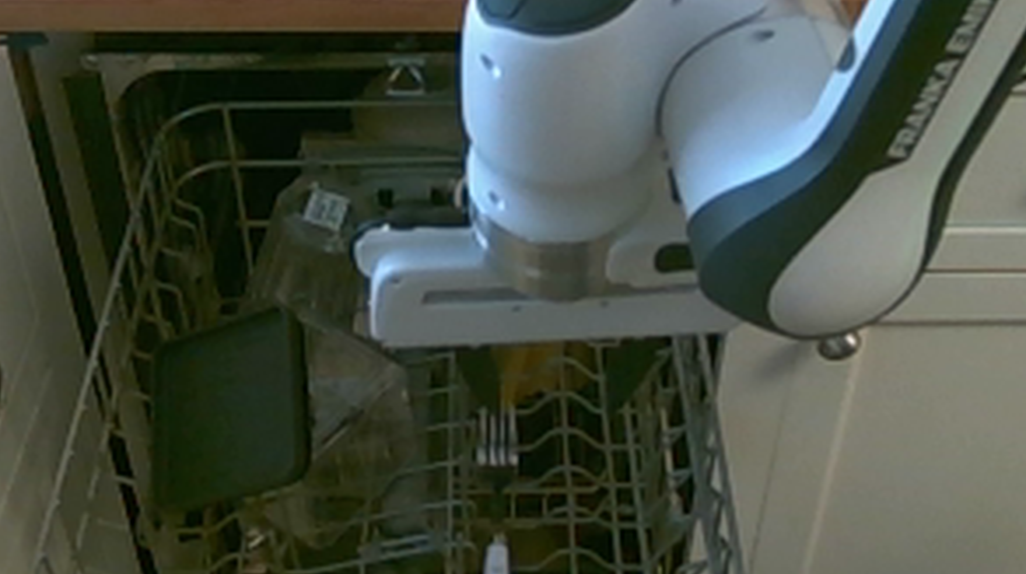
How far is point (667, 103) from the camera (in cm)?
59.9
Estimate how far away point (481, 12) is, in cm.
55.8
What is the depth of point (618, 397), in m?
0.785
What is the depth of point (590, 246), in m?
0.625
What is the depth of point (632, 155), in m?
0.592
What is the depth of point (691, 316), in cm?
71.2
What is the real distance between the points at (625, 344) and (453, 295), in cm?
10.7
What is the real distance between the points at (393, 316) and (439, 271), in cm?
4.5
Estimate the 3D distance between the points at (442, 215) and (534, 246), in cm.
6.5
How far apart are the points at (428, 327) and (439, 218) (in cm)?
7.3
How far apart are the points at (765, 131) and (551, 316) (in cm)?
20.3
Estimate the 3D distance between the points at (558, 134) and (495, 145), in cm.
3.3
